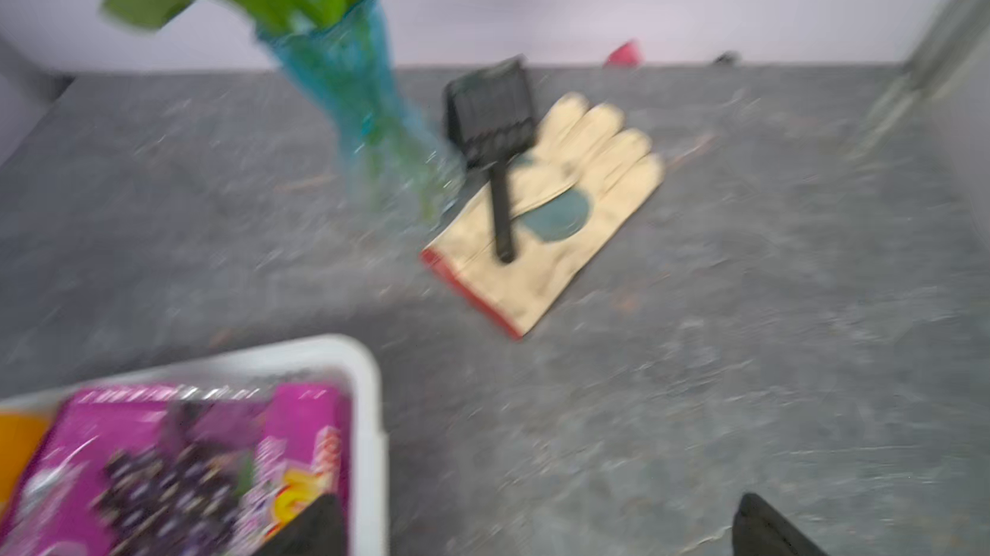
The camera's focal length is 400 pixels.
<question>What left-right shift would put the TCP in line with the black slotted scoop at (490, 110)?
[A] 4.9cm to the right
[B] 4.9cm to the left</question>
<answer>[B]</answer>
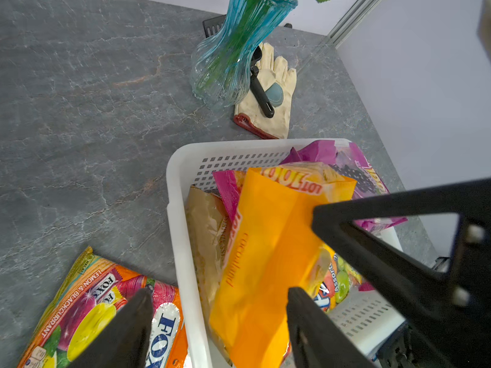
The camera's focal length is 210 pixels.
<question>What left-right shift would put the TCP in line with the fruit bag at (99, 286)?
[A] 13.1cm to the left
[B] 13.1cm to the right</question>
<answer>[A]</answer>
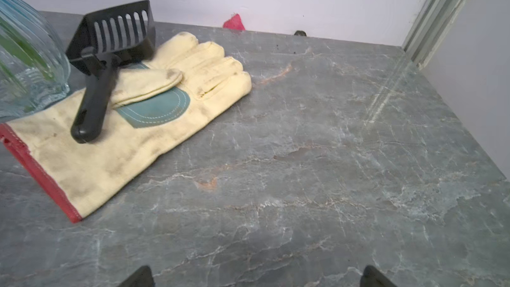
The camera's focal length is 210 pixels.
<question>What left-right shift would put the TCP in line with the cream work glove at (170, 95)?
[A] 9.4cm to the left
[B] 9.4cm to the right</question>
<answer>[A]</answer>
